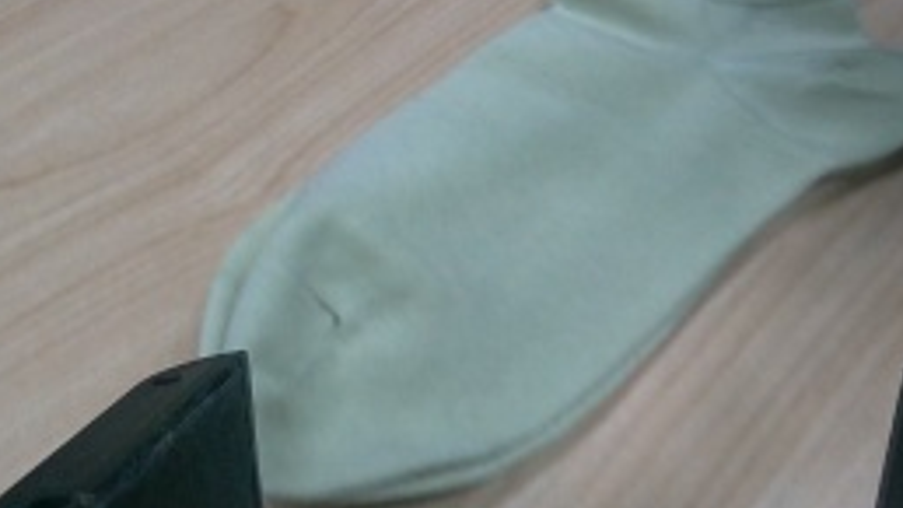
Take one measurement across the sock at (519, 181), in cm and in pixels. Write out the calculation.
Real size ≈ 8.0 cm
Edge pixels: (438, 84), (656, 345)
Size in pixels = √((656 − 438)² + (345 − 84)²) = 340 px
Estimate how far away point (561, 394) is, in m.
0.15
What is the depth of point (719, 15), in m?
0.20
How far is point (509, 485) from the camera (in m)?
0.14
